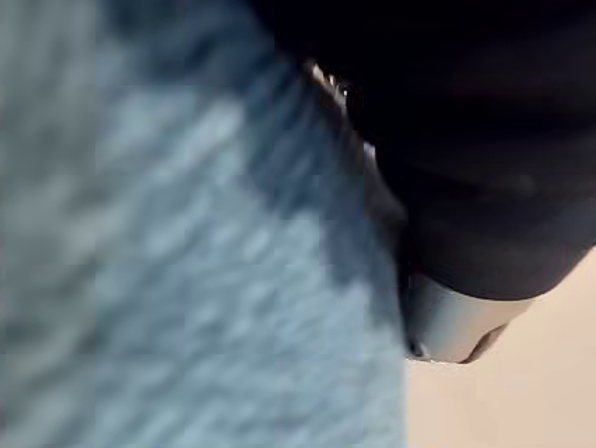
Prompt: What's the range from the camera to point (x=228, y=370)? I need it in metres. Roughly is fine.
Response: 0.07 m

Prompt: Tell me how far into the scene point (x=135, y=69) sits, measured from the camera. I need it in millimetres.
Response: 58 mm

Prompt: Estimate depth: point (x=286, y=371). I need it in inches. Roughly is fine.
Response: 3 in

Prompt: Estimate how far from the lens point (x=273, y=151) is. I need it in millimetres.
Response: 85 mm

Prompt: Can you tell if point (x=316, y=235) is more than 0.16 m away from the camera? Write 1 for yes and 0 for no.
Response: 0

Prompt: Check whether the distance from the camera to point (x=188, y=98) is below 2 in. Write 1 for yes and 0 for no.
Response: 0

